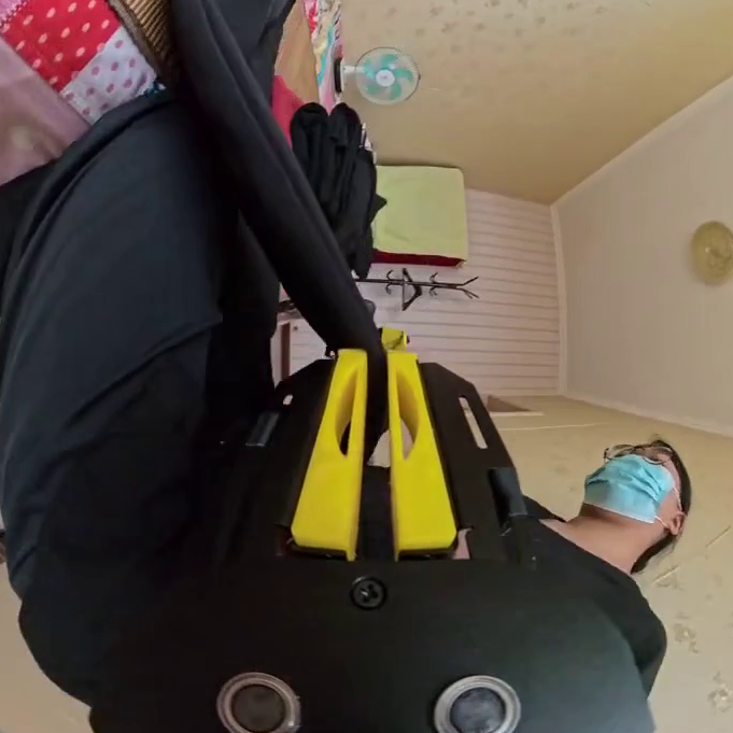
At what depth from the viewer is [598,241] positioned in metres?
2.665

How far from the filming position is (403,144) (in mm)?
2499

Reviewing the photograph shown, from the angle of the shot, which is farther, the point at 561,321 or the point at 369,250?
the point at 561,321

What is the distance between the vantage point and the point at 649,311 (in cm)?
213.2

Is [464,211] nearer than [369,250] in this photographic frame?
No

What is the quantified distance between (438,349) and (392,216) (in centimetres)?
152.5

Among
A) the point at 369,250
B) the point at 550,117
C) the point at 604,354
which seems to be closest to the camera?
the point at 369,250

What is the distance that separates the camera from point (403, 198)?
2840 millimetres

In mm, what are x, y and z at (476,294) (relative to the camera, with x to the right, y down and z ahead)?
(1276, -838, 3317)

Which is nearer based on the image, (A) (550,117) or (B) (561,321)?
(A) (550,117)

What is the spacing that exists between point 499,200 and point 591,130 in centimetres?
148.8

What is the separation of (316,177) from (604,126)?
307.2cm

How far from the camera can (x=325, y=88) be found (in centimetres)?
123.3

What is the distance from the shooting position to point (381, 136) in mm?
2381

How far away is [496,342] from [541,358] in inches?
27.60

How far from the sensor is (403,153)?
8.685 ft

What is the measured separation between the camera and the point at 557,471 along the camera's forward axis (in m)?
1.273

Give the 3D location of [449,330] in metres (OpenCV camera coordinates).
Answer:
(0.940, -0.402, 3.337)

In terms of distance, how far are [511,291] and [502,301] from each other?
0.199m

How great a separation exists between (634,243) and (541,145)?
138.9 cm

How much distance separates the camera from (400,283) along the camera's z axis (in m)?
3.105

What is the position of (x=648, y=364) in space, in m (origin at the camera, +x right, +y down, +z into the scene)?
(2.778, 0.000, 2.191)

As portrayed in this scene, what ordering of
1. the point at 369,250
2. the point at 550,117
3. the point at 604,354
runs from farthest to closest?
the point at 604,354
the point at 550,117
the point at 369,250
